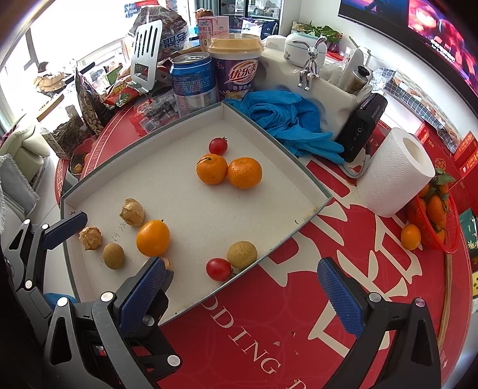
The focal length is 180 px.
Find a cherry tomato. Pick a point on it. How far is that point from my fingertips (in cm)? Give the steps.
Where the fingertips would meet: pixel (242, 255), depth ≈ 12.9 cm
Cherry tomato: pixel (219, 269), depth ≈ 15.5 cm
Ahead = object depth - fingertip depth = 15.5 - 12.9 = 2.6 cm
Right of the fingertips ≈ -2.0 cm
Down from the fingertips ≈ 2.1 cm
Distance = √(ahead² + right² + down²) = √(2.6² + (-2.0)² + 2.1²) = 3.9 cm
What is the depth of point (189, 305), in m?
0.154
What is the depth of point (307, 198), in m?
0.210
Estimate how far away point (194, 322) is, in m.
0.147
